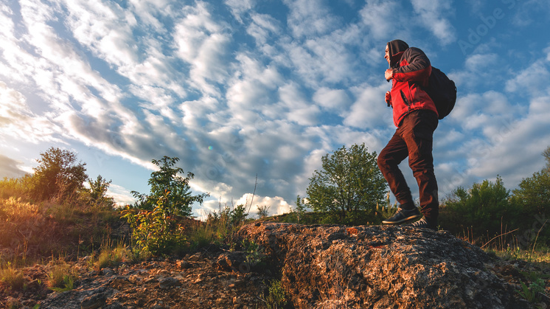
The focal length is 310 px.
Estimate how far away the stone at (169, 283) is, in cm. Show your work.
Endpoints: (159, 285), (179, 280)
Physical size ≈ 27.0 cm
Size in the image = sqrt((179 - 159)^2 + (285 - 280)^2) = 21 px
Distance from the camera = focal length * physical size / size in the image = 310 * 27.0 / 21 = 398.6 cm
